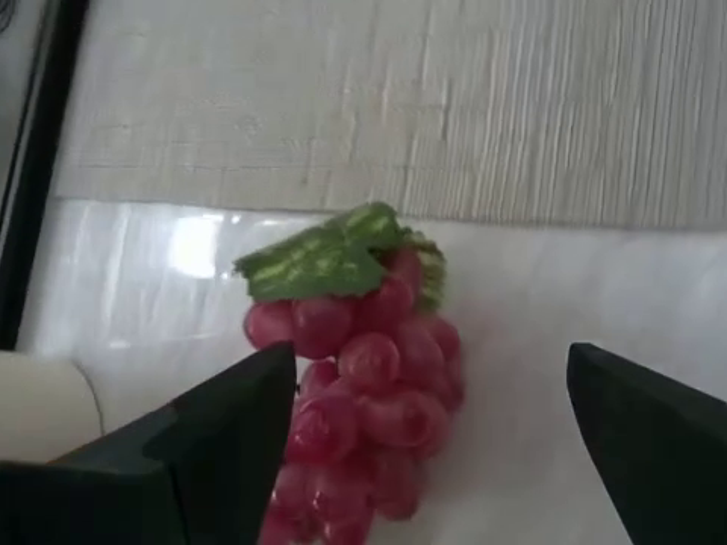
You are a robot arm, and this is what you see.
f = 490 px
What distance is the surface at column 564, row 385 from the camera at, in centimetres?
roughly 15.6 centimetres
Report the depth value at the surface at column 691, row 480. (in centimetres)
roughly 6.7 centimetres
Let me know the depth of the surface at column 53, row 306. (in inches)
roughly 11.7 inches
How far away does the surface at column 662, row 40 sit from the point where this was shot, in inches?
roughly 6.1 inches
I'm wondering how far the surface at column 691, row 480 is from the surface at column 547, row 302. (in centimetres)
roughly 9.8 centimetres
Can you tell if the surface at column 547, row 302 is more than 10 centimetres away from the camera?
yep
